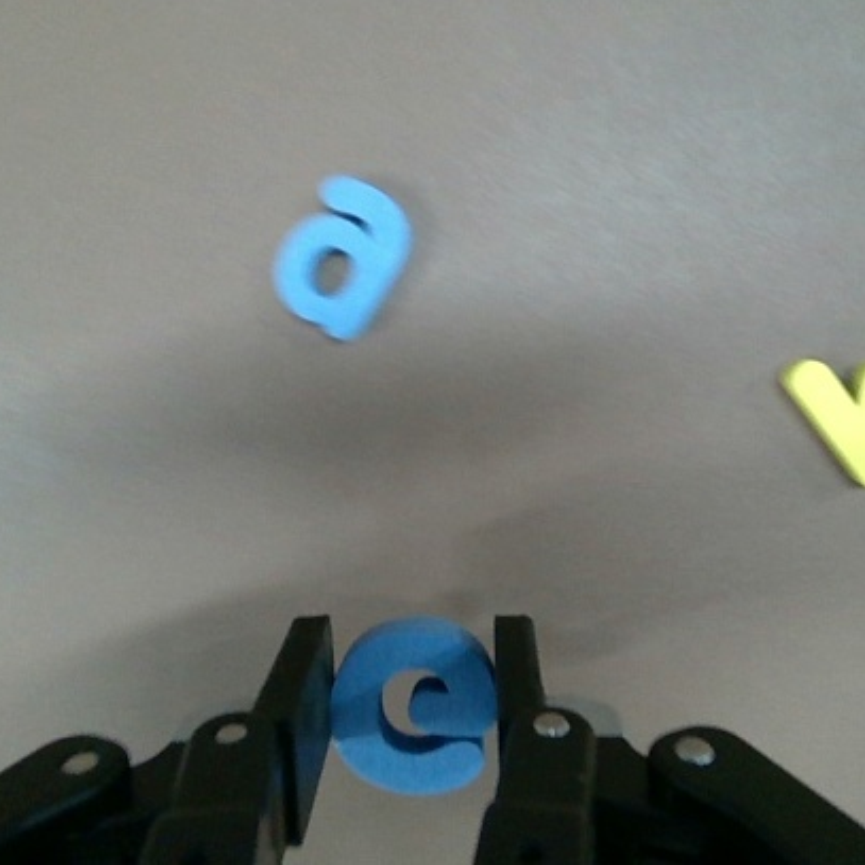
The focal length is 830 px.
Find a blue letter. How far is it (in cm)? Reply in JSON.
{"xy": [413, 708], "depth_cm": 15.2}
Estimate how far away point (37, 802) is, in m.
0.10
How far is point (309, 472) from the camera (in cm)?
19.0
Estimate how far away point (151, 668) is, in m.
0.19
